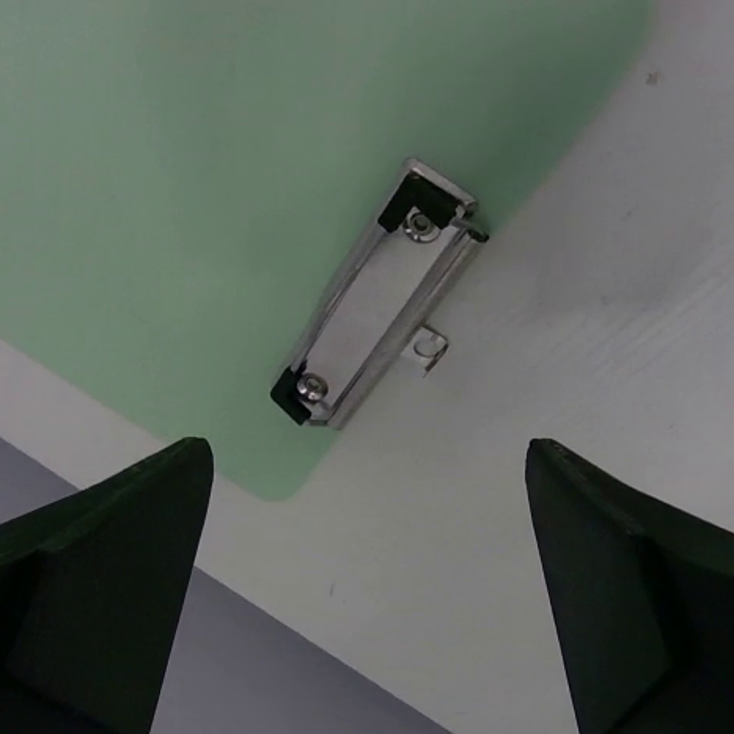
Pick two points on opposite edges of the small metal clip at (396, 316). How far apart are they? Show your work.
Actual size ≈ 4.1 cm
Opposite edges: (335, 277), (447, 348)
Size in pixels = √((447 − 335)² + (348 − 277)²) = 133 px
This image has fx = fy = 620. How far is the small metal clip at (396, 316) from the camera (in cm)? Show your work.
Distance from the camera = focal length × actual size ÷ size in pixels = 620 × 4.1 ÷ 133 = 19.1 cm
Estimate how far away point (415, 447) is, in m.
0.22
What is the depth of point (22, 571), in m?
0.07
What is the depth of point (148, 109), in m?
0.17
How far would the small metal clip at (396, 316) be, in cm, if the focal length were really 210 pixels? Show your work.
Distance from the camera = focal length × actual size ÷ size in pixels = 210 × 4.1 ÷ 133 = 6.5 cm
